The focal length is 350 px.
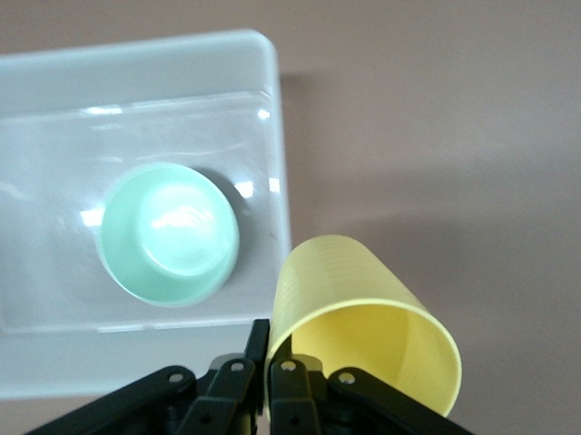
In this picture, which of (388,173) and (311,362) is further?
(388,173)

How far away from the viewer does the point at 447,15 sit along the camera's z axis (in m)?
0.315

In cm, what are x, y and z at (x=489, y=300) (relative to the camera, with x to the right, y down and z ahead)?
(18.9, 7.6, 33.6)

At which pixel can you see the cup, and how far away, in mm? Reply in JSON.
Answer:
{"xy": [363, 322], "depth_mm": 185}

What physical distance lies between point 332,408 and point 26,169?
374 mm

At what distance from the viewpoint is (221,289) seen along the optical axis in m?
0.345

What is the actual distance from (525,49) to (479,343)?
277 mm

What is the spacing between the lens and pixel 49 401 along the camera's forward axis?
36.2 cm

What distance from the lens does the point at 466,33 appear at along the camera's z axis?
0.316 metres

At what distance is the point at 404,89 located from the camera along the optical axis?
12.68 inches

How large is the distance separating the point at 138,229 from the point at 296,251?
22.0 cm

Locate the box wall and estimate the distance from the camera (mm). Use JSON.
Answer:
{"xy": [275, 129], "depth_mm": 240}

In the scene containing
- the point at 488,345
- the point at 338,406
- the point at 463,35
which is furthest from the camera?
the point at 488,345

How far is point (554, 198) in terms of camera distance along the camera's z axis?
32.6cm

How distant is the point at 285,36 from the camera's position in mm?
322

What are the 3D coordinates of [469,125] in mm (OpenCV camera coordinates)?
(163, -89, 323)

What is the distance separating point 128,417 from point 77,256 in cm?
30.5

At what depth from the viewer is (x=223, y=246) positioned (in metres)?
0.340

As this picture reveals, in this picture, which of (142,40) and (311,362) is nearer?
(311,362)
